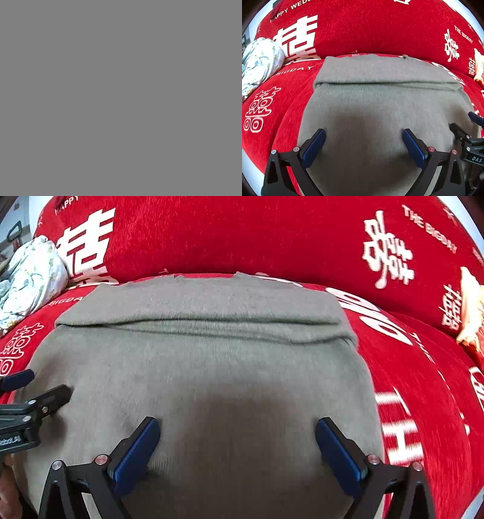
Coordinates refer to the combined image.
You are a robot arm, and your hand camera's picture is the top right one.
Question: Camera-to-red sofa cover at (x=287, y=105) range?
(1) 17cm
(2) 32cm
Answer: (1)

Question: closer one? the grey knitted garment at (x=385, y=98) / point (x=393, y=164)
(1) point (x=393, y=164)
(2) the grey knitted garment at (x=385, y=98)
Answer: (1)

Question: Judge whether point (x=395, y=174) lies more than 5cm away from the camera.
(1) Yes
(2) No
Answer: (1)

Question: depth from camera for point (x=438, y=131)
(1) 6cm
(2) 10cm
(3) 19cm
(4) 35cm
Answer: (2)

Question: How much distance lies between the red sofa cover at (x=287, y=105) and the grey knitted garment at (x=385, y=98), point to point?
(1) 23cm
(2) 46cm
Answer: (1)

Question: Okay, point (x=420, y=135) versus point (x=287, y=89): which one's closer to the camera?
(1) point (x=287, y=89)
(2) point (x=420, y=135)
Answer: (2)

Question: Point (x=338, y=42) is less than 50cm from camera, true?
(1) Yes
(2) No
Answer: (1)

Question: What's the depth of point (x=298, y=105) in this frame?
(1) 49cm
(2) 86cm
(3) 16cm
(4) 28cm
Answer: (3)

